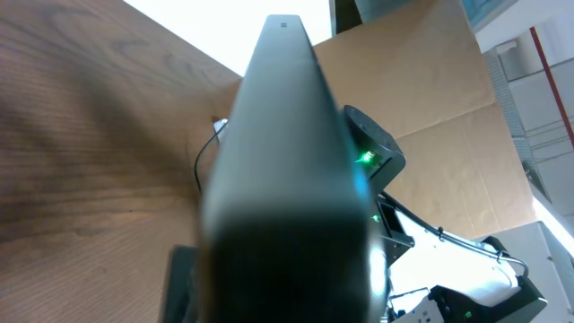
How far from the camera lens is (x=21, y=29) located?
0.296 m

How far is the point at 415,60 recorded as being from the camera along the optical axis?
986 mm

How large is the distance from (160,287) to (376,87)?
0.907 meters

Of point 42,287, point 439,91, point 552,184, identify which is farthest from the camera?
point 552,184

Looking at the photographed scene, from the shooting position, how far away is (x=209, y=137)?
0.641 meters

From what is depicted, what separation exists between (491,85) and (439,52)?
0.653 ft

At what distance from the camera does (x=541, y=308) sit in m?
0.321

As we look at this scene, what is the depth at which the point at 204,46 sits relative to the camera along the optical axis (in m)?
0.783

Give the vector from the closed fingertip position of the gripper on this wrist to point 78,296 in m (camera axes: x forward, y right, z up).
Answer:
(0.159, -0.185, -0.085)

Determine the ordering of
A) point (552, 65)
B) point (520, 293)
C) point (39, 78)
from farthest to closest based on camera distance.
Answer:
point (552, 65)
point (520, 293)
point (39, 78)

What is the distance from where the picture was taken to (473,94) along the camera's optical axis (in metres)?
0.966

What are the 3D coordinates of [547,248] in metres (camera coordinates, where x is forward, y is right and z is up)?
(3.091, 2.761, -0.929)

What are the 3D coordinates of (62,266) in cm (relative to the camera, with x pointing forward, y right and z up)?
(25.1, -19.8, -9.1)

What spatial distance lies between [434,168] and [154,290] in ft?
3.116

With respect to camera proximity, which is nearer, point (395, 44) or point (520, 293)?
point (520, 293)

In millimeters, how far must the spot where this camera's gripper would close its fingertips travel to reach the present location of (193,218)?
410

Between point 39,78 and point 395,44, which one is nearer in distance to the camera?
point 39,78

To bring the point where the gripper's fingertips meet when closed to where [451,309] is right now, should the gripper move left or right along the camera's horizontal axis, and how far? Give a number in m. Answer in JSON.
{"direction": "right", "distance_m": 0.206}

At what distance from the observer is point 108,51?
413 mm

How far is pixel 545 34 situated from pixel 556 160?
1.231m

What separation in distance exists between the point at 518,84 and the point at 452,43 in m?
2.824

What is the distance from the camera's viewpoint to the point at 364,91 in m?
1.023

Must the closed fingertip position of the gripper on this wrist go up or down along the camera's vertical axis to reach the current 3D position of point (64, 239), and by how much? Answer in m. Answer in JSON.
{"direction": "down", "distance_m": 0.036}

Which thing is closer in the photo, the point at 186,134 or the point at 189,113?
the point at 186,134

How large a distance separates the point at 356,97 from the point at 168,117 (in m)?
0.705

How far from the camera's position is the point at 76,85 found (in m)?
0.337

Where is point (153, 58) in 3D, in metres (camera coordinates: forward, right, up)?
(0.532, -0.250, 0.190)
